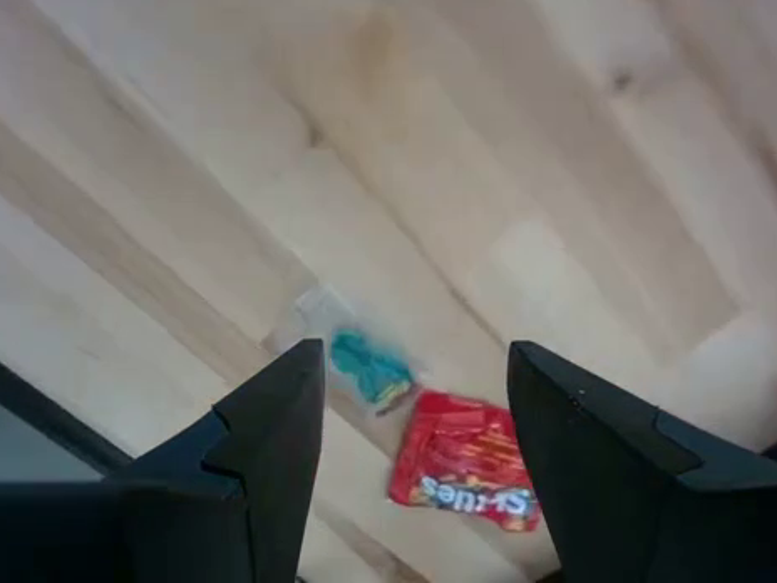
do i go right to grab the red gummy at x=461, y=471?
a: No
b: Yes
b: Yes
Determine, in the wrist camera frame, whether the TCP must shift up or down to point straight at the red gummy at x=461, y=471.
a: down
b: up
a: down
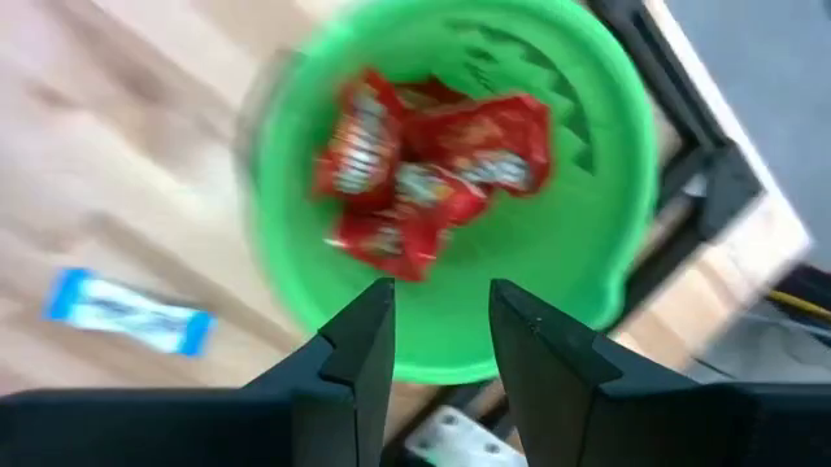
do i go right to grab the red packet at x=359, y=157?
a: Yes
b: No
b: No
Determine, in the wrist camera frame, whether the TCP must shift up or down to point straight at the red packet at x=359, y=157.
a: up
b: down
a: up
